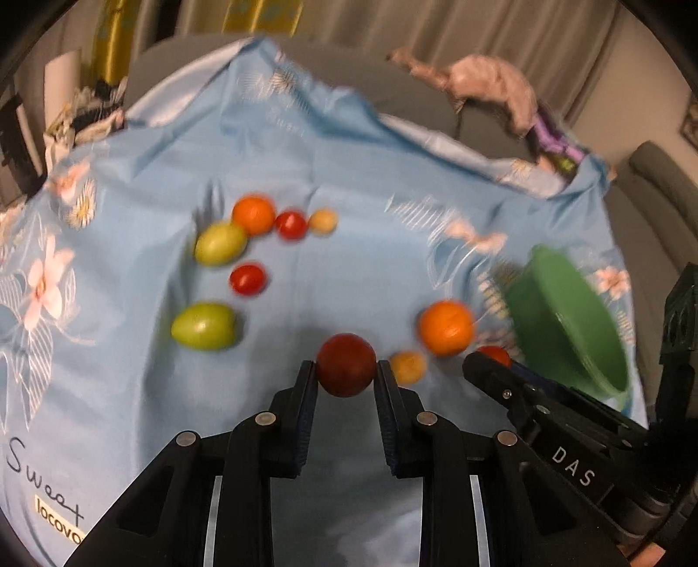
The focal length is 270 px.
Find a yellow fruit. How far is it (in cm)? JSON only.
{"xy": [323, 220], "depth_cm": 25.4}
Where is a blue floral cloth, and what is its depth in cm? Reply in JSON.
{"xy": [349, 144], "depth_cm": 45.2}
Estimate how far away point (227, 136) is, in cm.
33.0
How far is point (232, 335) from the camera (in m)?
0.155
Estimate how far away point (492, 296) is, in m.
0.237
